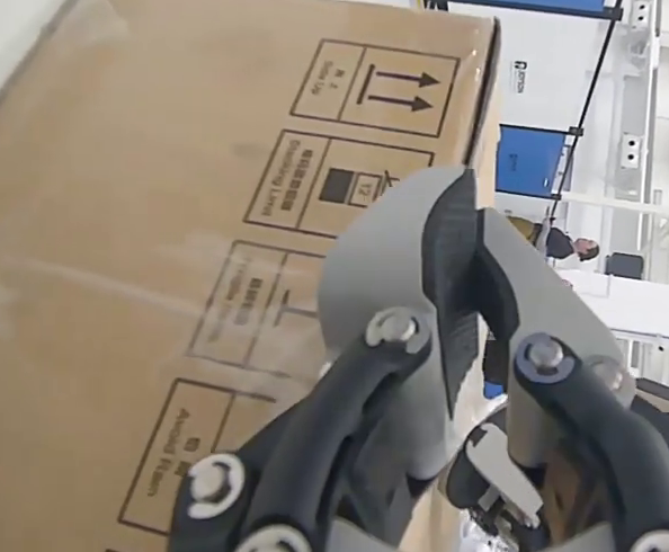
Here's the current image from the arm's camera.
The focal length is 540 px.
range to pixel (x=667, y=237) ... 804.1cm.
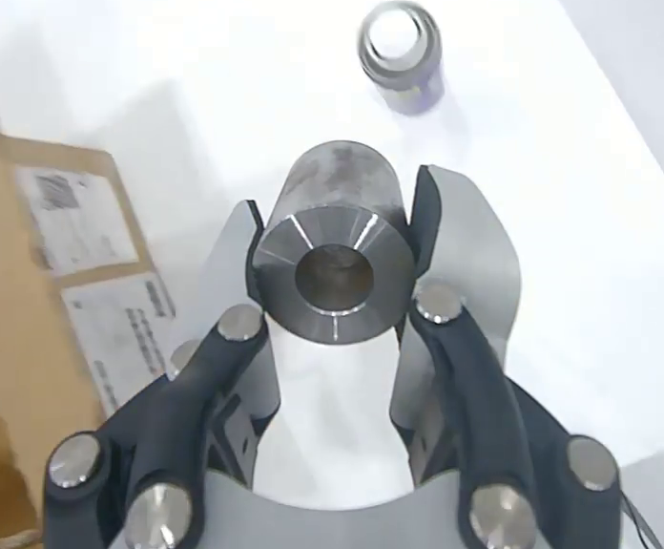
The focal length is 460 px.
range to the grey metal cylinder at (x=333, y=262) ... 12.0cm.
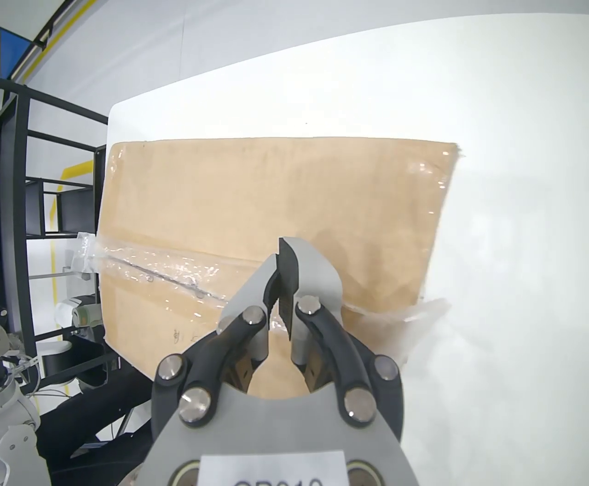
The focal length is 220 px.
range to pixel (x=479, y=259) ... 23.4cm.
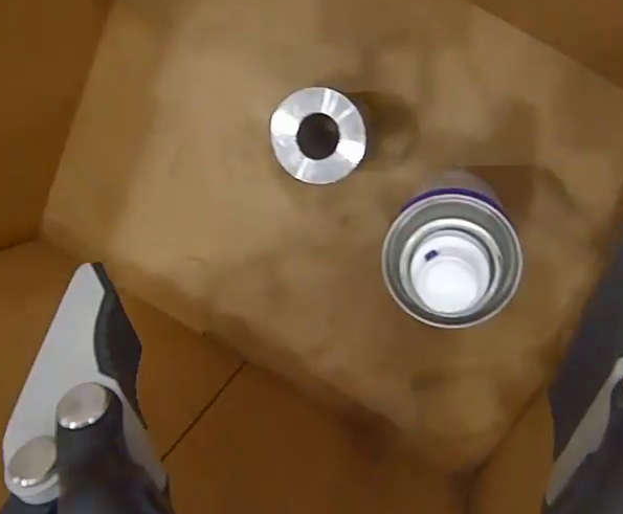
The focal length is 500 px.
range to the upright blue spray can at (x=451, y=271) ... 15.4cm.
